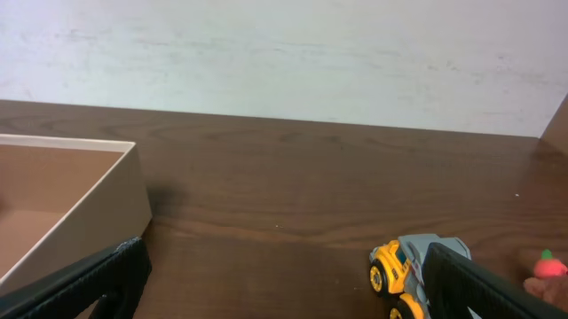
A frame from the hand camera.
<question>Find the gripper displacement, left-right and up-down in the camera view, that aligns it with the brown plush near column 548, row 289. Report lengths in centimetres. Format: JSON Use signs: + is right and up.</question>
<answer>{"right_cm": 21.2, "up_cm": -11.8}</answer>
